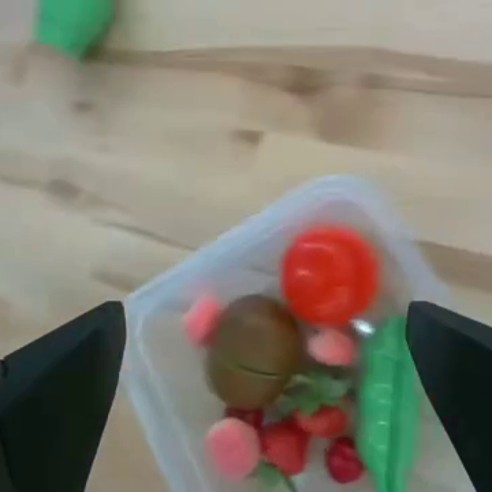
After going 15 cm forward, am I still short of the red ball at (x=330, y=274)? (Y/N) N.
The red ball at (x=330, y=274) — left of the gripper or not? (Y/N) N.
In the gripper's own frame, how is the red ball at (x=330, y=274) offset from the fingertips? 3.5 cm to the right, 3.6 cm down, 11.0 cm forward.
